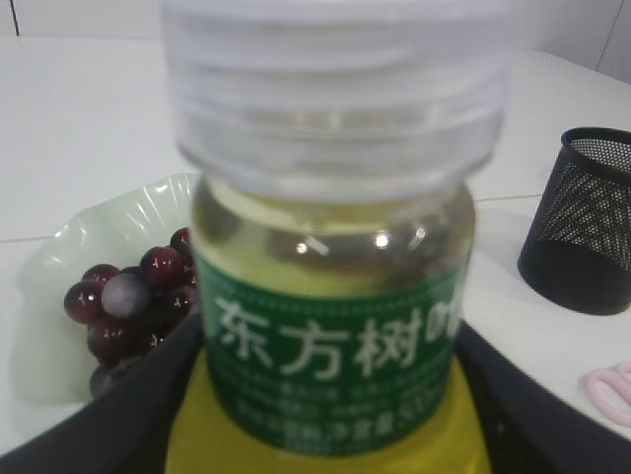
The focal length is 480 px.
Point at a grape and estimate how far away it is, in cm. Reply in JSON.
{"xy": [82, 301], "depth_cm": 20.4}
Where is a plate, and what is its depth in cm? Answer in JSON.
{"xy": [51, 367], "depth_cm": 25.6}
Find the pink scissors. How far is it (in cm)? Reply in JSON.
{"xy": [616, 377], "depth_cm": 28.0}
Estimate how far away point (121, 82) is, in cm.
65.4
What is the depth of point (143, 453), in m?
0.073
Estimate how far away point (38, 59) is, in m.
0.707
